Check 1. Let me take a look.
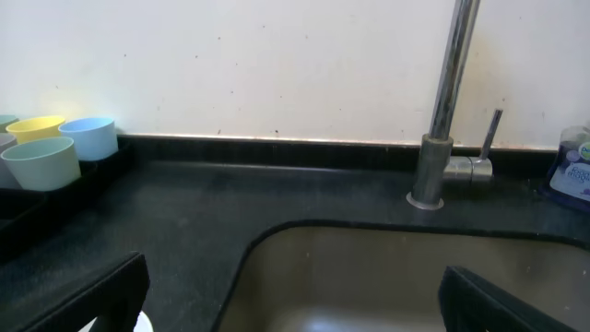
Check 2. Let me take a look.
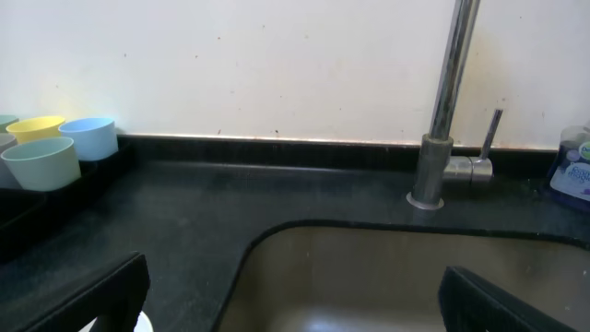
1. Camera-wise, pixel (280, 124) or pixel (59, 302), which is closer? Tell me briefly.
Should be pixel (59, 302).
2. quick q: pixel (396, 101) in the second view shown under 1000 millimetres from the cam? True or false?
True
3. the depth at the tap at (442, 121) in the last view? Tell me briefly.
358 millimetres, roughly.
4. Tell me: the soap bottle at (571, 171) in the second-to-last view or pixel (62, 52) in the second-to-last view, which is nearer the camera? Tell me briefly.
That would be the soap bottle at (571, 171) in the second-to-last view.
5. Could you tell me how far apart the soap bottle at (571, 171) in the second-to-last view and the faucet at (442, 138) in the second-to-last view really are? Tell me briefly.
Just about 182 millimetres.
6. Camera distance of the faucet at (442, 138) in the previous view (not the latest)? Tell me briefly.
Depth: 364 millimetres.
